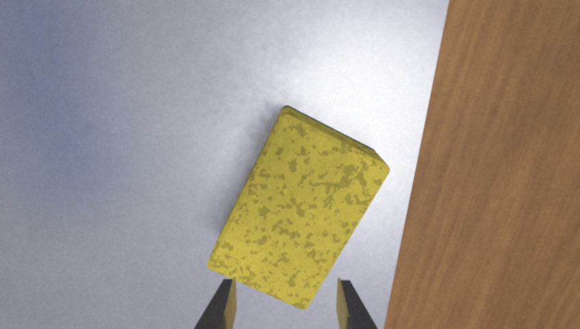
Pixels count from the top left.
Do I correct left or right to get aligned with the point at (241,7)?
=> That's left.
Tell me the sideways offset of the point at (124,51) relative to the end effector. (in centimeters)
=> 9.0 centimeters left, approximately.
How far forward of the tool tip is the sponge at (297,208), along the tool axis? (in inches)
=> Approx. 2.4 inches.
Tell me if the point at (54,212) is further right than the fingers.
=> no
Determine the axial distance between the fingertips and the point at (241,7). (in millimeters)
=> Something like 100 millimeters.
